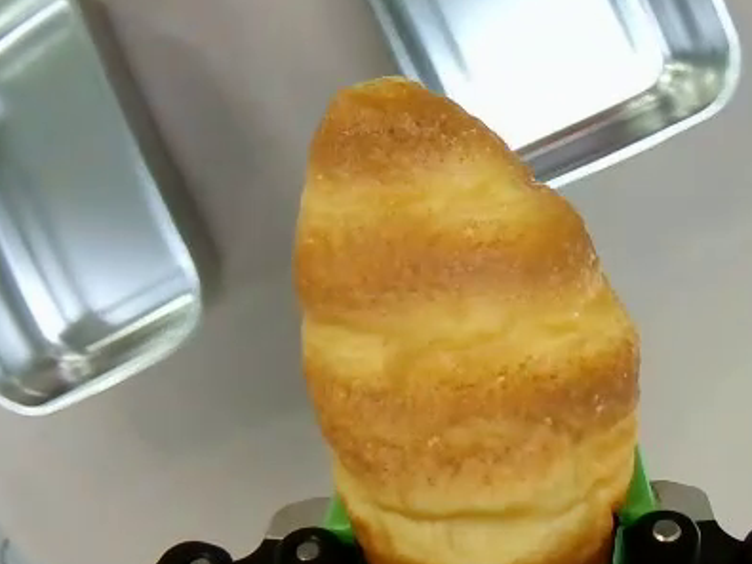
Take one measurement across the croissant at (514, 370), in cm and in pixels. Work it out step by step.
Real size ≈ 5.3 cm
Opposite edges: (321, 423), (637, 337)
Apparent size = √((637 - 321)² + (423 - 337)²) = 327 px
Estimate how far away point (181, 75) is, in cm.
30.0
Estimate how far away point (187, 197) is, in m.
0.31
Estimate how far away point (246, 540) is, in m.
0.35
